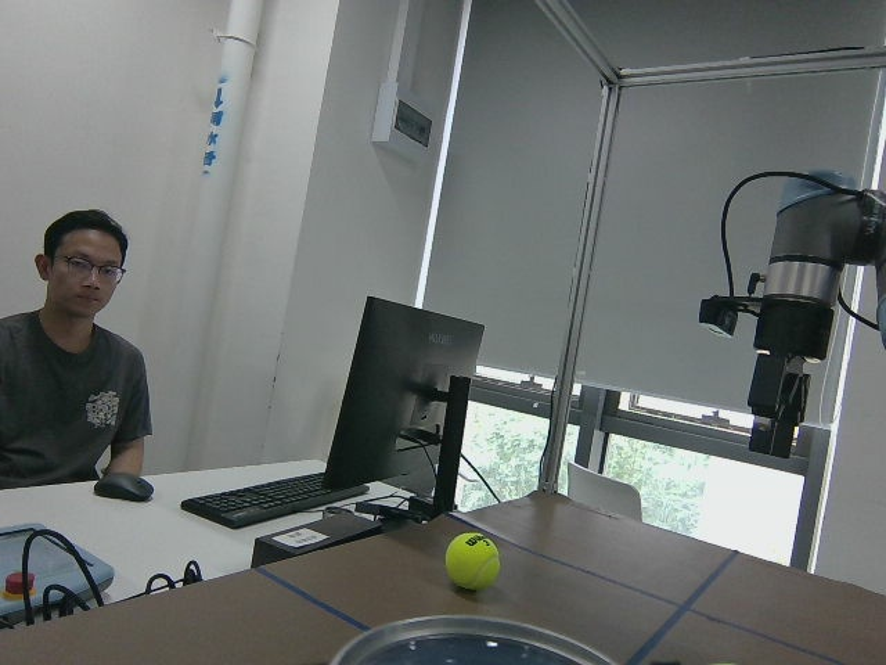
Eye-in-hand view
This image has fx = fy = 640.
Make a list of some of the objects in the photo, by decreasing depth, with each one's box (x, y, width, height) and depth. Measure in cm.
1. white electrical box: [371, 82, 62, 79]; 274.8 cm
2. white pipe: [386, 0, 39, 89]; 270.2 cm
3. white pipe: [174, 0, 89, 468]; 246.5 cm
4. white chair: [568, 461, 74, 60]; 219.7 cm
5. black keyboard: [180, 472, 188, 56]; 122.2 cm
6. black computer mouse: [94, 472, 60, 30]; 121.9 cm
7. black computer monitor: [324, 296, 161, 217]; 117.9 cm
8. black box: [251, 513, 131, 55]; 105.0 cm
9. yellow tennis ball: [446, 532, 54, 58]; 77.9 cm

